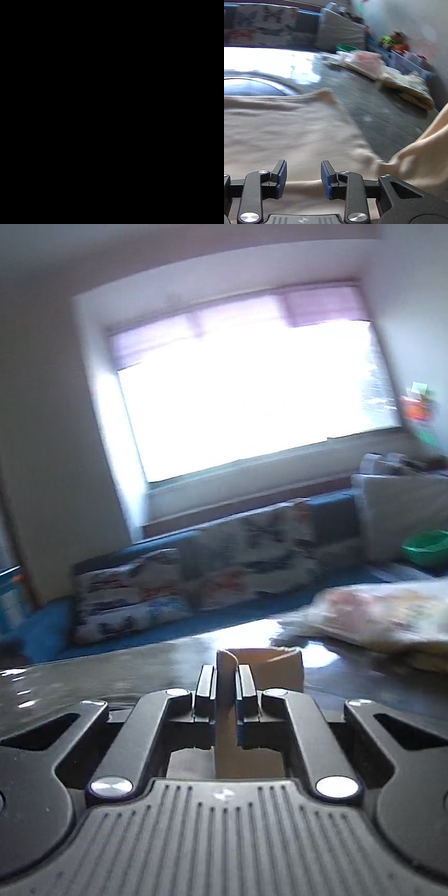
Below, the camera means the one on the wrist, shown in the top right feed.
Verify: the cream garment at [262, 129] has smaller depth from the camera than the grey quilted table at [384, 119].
Yes.

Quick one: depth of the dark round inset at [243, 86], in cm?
34.1 centimetres.

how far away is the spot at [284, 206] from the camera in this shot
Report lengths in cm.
16.8 centimetres.

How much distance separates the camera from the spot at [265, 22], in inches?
60.1 inches.

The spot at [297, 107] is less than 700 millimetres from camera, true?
Yes.

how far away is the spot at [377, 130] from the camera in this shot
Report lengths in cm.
35.4 centimetres.

